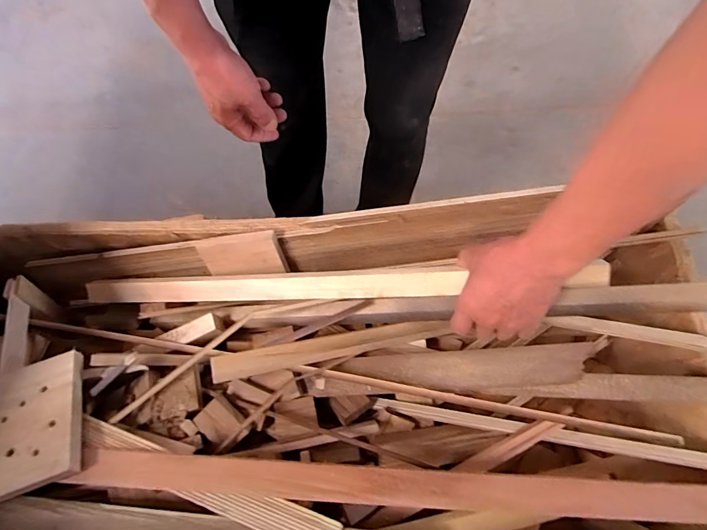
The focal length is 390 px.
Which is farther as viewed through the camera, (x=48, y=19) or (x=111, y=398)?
(x=48, y=19)

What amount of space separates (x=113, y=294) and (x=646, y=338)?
71.0cm

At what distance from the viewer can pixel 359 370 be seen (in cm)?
49.6

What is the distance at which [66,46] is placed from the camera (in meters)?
1.333

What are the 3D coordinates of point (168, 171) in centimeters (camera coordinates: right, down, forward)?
(-57.1, -28.9, 119.3)

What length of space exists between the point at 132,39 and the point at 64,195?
575 mm

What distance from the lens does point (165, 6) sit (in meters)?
0.362

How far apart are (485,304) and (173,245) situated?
0.426 m

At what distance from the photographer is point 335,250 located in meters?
0.552

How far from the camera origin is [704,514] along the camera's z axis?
387 mm

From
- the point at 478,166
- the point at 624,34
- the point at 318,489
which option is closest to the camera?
the point at 318,489

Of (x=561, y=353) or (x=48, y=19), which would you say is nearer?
(x=561, y=353)

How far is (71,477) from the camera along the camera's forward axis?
404 mm

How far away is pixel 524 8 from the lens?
1.428 m

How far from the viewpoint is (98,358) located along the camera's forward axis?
468 millimetres

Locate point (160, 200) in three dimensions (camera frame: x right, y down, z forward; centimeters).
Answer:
(-57.6, -19.3, 115.6)

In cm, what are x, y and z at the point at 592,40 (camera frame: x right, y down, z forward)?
(83.4, -78.6, 135.5)

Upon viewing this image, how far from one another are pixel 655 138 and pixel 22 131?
5.429 feet

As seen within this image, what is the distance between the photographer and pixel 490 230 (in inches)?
20.39

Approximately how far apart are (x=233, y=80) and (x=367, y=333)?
349mm

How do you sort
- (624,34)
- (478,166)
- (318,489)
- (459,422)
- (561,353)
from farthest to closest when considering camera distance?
(624,34), (478,166), (459,422), (561,353), (318,489)

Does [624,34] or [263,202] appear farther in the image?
[624,34]

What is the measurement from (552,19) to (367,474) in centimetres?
165.2
